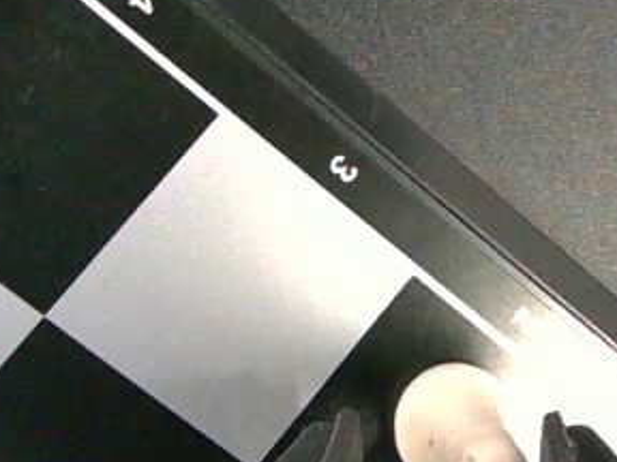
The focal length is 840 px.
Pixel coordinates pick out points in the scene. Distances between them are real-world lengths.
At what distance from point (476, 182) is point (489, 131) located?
1.6 centimetres

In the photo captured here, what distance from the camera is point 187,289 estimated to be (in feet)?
0.351

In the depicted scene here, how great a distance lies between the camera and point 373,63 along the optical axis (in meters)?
0.121

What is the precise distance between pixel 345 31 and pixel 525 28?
2.7 centimetres

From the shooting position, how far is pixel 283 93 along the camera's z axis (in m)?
0.106

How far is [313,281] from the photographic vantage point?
0.108 metres

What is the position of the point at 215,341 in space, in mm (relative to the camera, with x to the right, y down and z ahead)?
(-11, 13, 108)

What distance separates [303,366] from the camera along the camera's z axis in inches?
4.27

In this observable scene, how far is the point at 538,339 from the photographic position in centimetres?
11.0

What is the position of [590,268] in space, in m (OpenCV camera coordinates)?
(0.043, 0.006, 0.126)

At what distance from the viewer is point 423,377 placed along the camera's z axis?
109 millimetres

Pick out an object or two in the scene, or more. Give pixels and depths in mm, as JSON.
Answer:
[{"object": "cream-white pawn", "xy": [459, 430], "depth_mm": 101}]

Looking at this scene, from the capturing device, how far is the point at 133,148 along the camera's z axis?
0.346 ft

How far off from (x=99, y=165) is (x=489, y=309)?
0.052m
